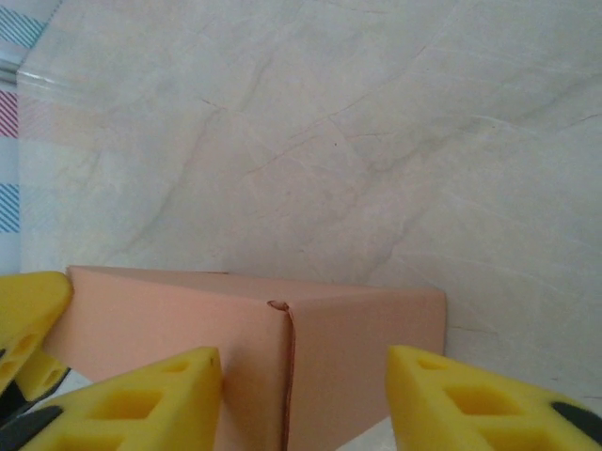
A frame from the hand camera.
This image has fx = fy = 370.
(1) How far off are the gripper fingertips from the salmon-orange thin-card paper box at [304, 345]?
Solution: I'd put it at 0.7 cm.
